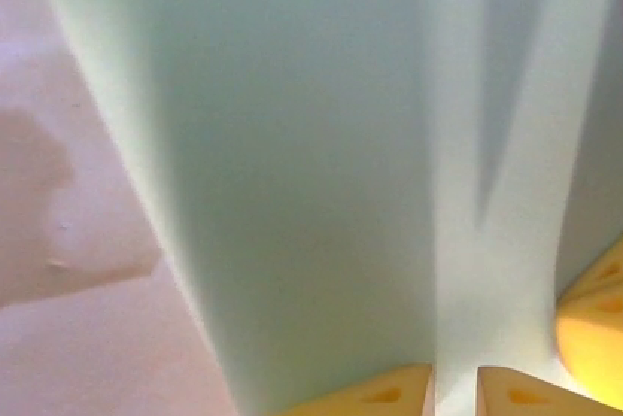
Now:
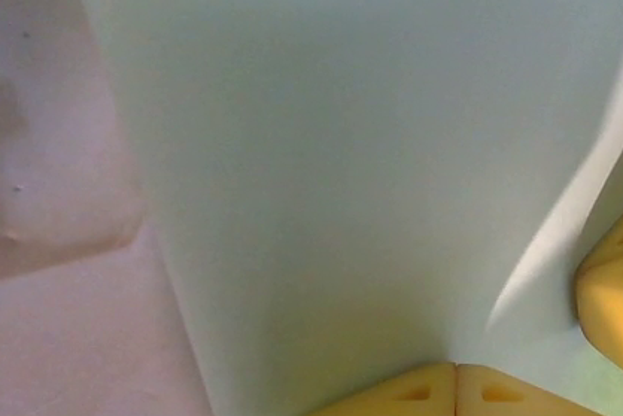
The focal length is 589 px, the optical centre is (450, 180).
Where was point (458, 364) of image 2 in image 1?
moved
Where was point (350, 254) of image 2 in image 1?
[339, 285]
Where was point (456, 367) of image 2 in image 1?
moved
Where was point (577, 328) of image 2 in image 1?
[555, 357]
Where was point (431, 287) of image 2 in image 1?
[412, 315]
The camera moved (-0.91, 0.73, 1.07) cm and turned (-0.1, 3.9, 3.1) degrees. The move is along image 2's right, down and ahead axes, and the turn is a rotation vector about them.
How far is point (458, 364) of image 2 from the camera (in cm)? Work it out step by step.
In image 1: it moved, so can't triangulate
Estimated depth ~ 9.1 cm
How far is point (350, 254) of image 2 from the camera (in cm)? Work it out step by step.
In image 1: (339, 285)
Lens distortion: small
Without the rotation = (339, 285) rotated by (0.1, -3.9, -3.1) degrees = (303, 293)
Parallax in x = 303 - 350 = -47 px
Pixels from centre = 303 - 450 = -147 px
Depth = (focal length * move right - pixels from centre * move ahead) / parallax = (589 * (-0.91) - (-147) * 1.07) / (-47) = (-535.99 - (-157.29)) / (-47) = -378.7 / (-47) = 8.1 cm
